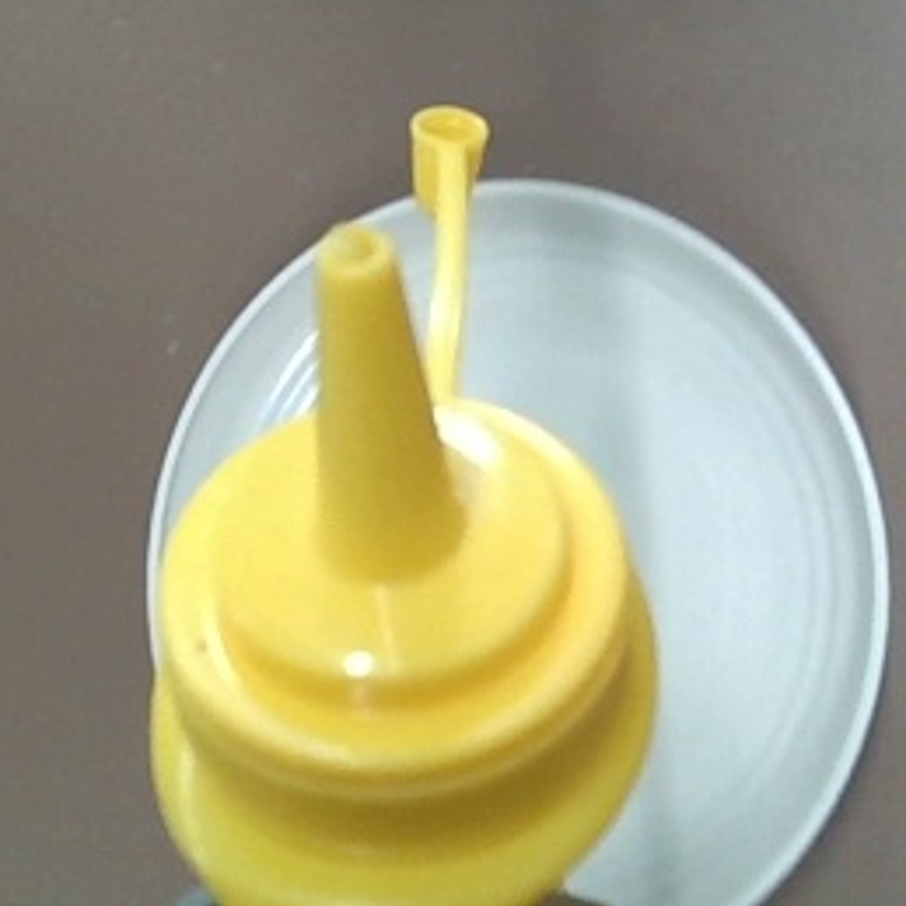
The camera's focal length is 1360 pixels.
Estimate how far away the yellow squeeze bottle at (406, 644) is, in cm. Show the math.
True span: about 4.1 cm
Edge pixels: (176, 526), (637, 763)
Span in pixels = sqrt((637 - 176)^2 + (763 - 526)^2) = 518 px
Distance from the camera = focal length * true span / span in pixels = 1360 * 4.1 / 518 = 10.8 cm
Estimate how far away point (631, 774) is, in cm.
11.0
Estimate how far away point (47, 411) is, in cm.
42.6
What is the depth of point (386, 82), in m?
0.392
